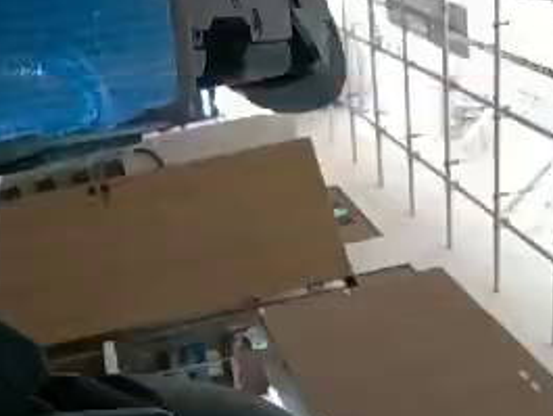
(1) Is the camera more than 30 feet away from the point at column 529, row 147?
1: No
2: Yes
Solution: 1
(2) Quick check: how far is the point at column 518, row 253 from the point at column 420, row 208?
1: 4.3 feet
2: 2.6 feet
3: 7.1 feet
Solution: 2
(3) Depth order question: does the point at column 420, row 208 come after the point at column 426, row 299 going away from the camera?
1: Yes
2: No
Solution: 1
(4) Please tell me the depth of the point at column 163, row 262 as seen from the camera.
1: 3.6 feet
2: 13.1 feet
3: 1.9 feet
4: 6.9 feet
Solution: 2
(5) Can you tell how far the point at column 514, row 97 is from the camera?
1: 21.6 feet
2: 13.6 feet
3: 8.5 feet
Solution: 2
(6) please estimate depth for the point at column 289, row 239
1: 13.5 feet
2: 6.8 feet
3: 26.5 feet
4: 52.2 feet
Solution: 1
(7) What's the range from the camera to the point at column 518, row 253?
1: 25.4 feet
2: 13.7 feet
Solution: 2
(8) Compute the norm of the vector from the point at column 289, row 239 to the point at column 529, row 147.
1: 8.3 feet
2: 12.0 feet
3: 5.8 feet
4: 4.0 feet
Solution: 4
